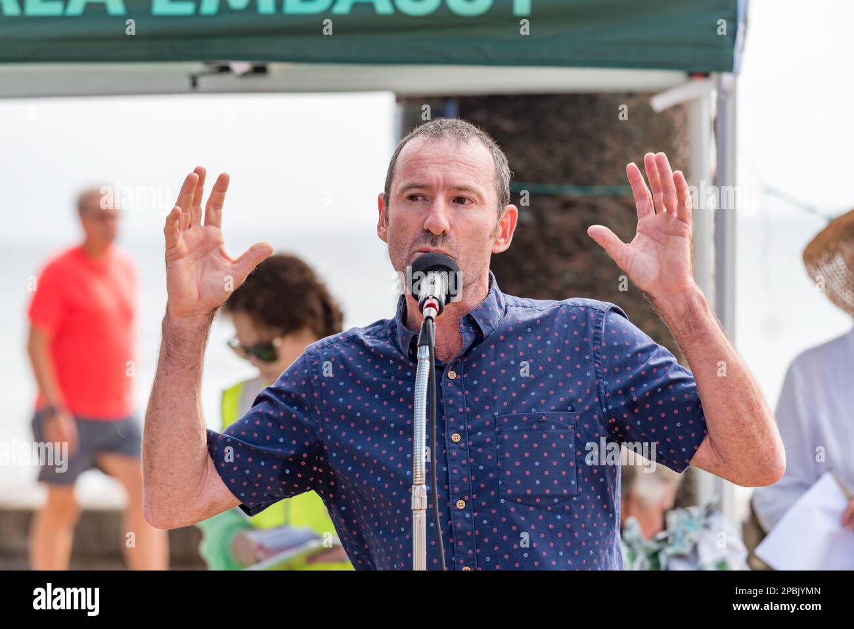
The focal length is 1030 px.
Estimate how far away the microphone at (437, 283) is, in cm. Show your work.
Edge pixels: (435, 252), (435, 315)
Actual size across the line of sight ≈ 11.9 cm
Size in the image = 315 - 252 = 63 px
Distance = focal length · actual size / size in the image = 1030 · 11.9 / 63 = 194.6 cm
